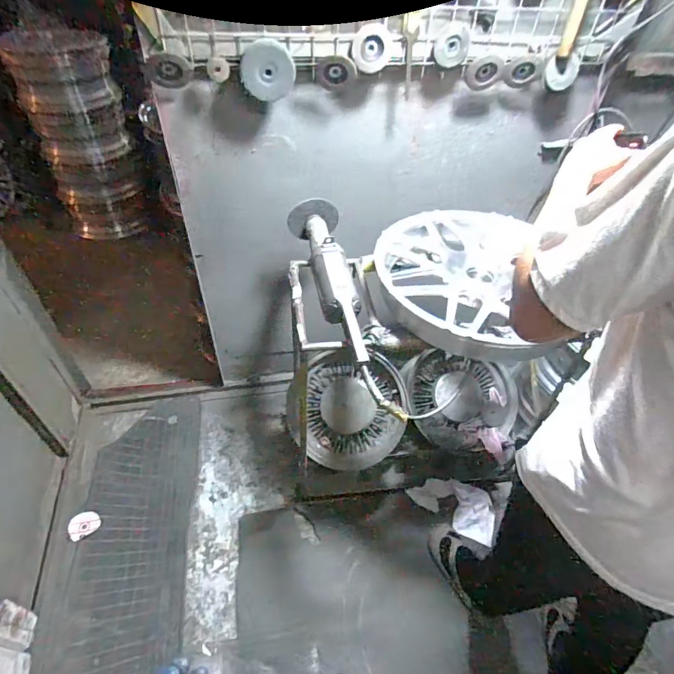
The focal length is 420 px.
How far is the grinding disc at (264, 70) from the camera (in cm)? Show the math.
Opposite edges: (267, 37), (267, 102)
True size ≈ 14.6 cm
Size in pixels = 102 - 37 = 65 px
Distance from the camera = focal length × true size / size in pixels = 420 × 14.6 / 65 = 94.3 cm
